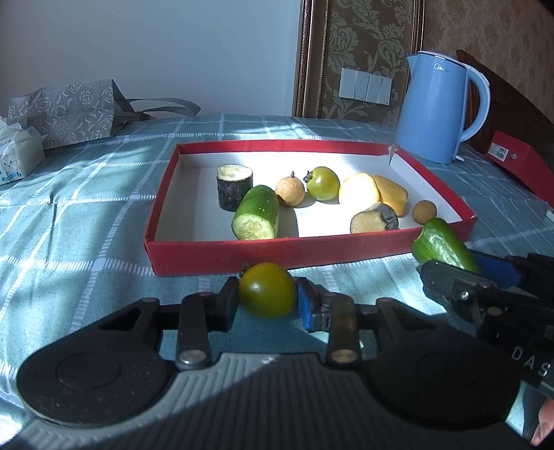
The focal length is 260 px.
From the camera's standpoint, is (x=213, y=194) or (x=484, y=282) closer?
(x=484, y=282)

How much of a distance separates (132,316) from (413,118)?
57.1cm

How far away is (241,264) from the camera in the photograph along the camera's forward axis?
0.175m

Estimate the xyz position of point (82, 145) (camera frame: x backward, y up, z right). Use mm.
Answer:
(-395, 147, -367)

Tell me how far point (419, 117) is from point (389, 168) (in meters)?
0.204

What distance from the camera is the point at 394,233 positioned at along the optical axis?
18.3 cm

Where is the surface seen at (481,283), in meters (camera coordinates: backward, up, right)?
(-0.094, -0.032, 0.107)

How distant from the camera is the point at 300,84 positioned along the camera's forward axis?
2.025 ft

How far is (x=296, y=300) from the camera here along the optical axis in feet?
0.461

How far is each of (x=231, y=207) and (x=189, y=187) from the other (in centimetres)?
6.6

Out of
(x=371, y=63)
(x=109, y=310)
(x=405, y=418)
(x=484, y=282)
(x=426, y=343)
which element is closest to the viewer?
(x=405, y=418)

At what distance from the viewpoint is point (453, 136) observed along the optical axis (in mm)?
429

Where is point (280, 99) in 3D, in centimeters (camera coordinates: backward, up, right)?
(-67.0, 34.1, 3.2)

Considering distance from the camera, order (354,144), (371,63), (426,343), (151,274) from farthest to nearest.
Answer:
(371,63) > (354,144) > (151,274) > (426,343)

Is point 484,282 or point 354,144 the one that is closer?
point 484,282

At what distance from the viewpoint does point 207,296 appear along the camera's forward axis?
3.83 inches

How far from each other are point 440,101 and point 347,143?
0.904 ft

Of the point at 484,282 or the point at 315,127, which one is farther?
the point at 315,127

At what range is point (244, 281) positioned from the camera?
13.7cm

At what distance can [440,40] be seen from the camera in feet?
1.999

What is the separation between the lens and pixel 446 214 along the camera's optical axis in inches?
10.14

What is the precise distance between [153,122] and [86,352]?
56.6 cm

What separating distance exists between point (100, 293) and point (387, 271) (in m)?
0.222
